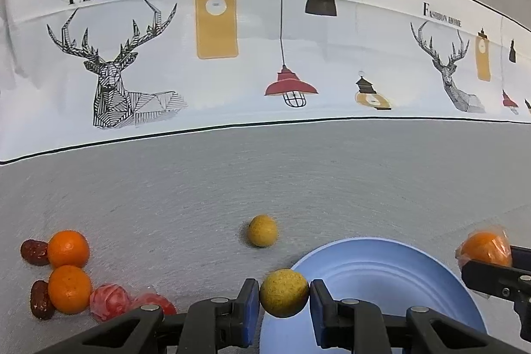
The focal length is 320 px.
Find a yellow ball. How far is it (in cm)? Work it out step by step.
Position in the image: (284, 293)
Edges: (284, 268), (284, 318)
Size in pixels = 318 − 268 = 50 px
Real size ≈ 2.4 cm
Distance = focal length × real size ÷ size in pixels = 320 × 2.4 ÷ 50 = 15.4 cm
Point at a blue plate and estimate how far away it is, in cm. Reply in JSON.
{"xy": [382, 266], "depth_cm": 27.7}
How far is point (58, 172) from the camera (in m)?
0.286
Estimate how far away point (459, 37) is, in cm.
56.0
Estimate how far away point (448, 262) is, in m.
0.308
